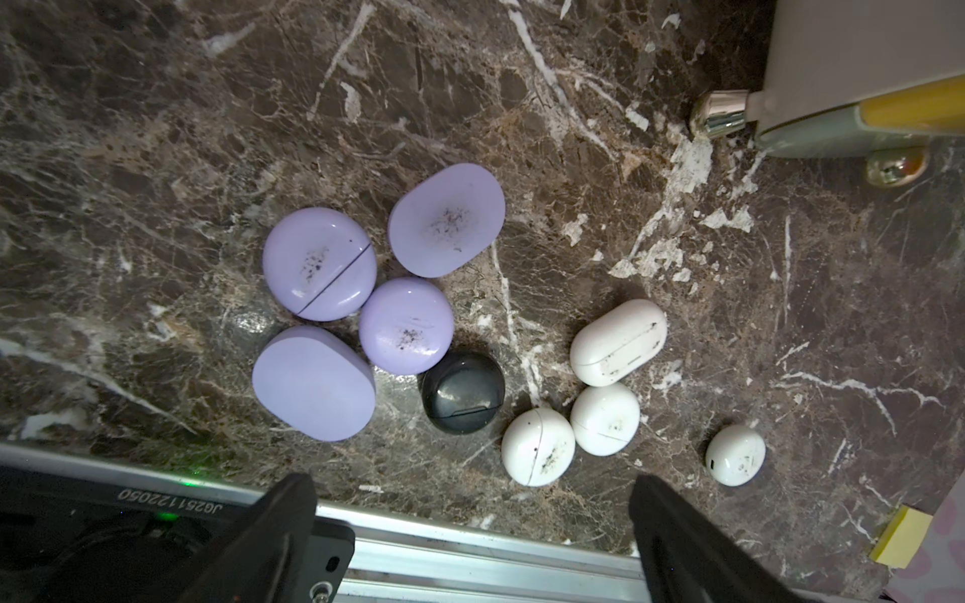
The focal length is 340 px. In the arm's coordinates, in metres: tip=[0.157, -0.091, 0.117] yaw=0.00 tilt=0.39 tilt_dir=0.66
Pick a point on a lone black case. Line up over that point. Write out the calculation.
Lone black case: at (462, 392)
Where the gripper would land: (419, 365)
Offset right in the image ≈ 0.023 m
Offset up in the image ≈ -0.018 m
Image right, in the arm's axes = (cos(yaw), sin(yaw)) = (cos(0.00), sin(0.00)) = (1.000, 0.000)
Image up, in the arm's axes = (-sin(yaw), cos(yaw)) = (0.000, 1.000)
Move = offset right · image right + offset up · image up = 0.023 · (1.000, 0.000) + (-0.018) · (0.000, 1.000) = (0.023, -0.018) m
New position = tip + move = (0.157, -0.091) + (0.023, -0.018) = (0.180, -0.109) m
Length of the move = √(0.023² + (-0.018)²) = 0.029 m
Lined up before moving (within 0.02 m)? 0.029 ≥ 0.02, so no
